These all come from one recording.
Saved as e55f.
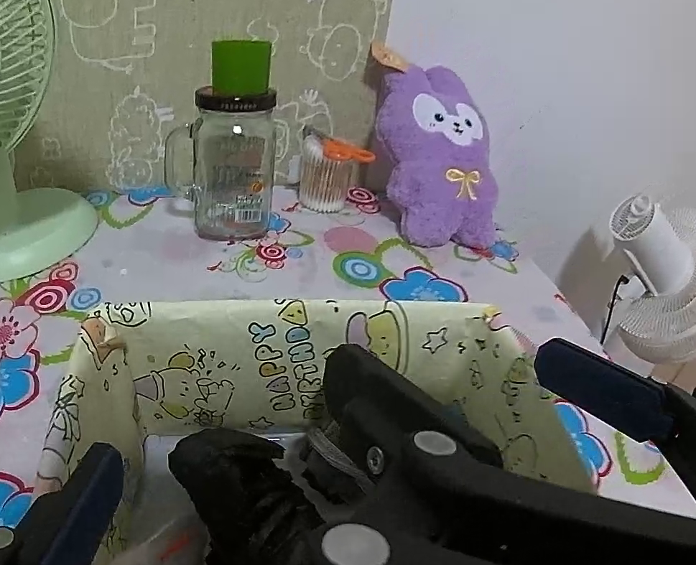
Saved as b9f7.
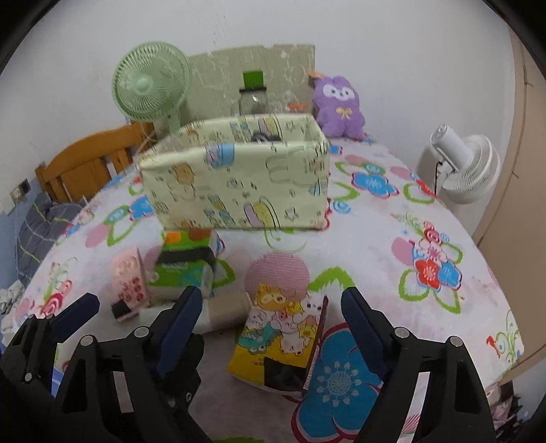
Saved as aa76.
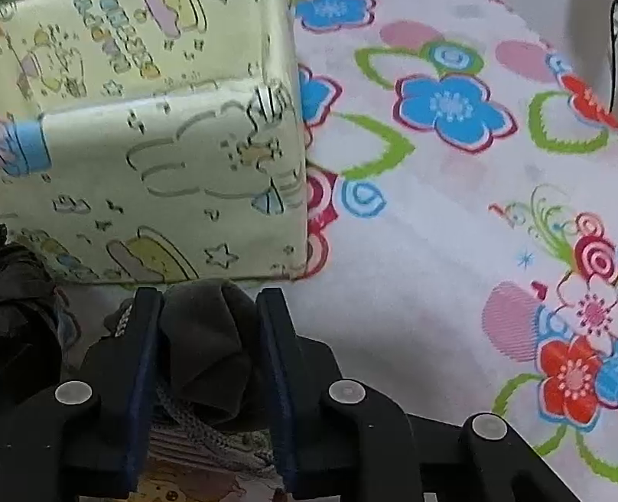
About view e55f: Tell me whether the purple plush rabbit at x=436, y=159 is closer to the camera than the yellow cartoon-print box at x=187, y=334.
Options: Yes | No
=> No
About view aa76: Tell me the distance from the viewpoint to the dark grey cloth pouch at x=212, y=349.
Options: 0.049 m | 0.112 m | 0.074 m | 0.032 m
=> 0.112 m
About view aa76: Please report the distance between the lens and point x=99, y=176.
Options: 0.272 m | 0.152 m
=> 0.152 m
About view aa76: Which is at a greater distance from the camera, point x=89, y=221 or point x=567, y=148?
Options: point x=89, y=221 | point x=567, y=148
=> point x=567, y=148
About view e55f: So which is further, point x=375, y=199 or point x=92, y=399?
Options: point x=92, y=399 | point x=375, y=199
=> point x=375, y=199
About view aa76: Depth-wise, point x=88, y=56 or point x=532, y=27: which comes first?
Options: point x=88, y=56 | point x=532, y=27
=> point x=88, y=56
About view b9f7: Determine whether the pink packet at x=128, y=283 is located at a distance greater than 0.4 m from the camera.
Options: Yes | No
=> No
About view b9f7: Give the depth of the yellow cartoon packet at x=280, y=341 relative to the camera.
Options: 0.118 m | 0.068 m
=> 0.118 m
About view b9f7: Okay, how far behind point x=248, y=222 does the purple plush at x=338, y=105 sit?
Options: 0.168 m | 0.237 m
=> 0.237 m
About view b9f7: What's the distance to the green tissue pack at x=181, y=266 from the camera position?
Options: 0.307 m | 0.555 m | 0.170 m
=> 0.170 m
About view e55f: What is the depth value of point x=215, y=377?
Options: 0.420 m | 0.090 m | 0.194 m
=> 0.194 m
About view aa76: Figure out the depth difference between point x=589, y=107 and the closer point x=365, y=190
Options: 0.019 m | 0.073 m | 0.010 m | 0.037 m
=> 0.037 m
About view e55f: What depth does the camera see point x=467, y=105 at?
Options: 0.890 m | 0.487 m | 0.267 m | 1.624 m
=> 0.487 m
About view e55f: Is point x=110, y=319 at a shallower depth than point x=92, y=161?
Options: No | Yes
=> Yes
